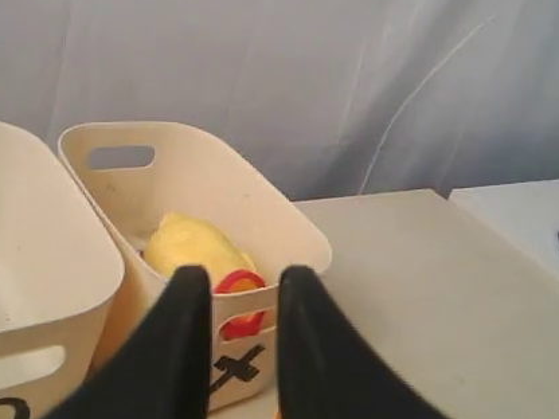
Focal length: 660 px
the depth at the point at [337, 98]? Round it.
Approx. 102 cm.
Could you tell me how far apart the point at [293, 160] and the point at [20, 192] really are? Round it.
Approx. 55 cm.
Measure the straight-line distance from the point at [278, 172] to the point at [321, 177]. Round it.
Approx. 10 cm.
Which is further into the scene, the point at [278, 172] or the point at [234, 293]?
The point at [278, 172].
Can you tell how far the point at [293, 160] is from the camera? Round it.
Approx. 105 cm.
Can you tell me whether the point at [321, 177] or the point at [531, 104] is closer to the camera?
The point at [321, 177].
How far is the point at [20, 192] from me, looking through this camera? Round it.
Approx. 56 cm.
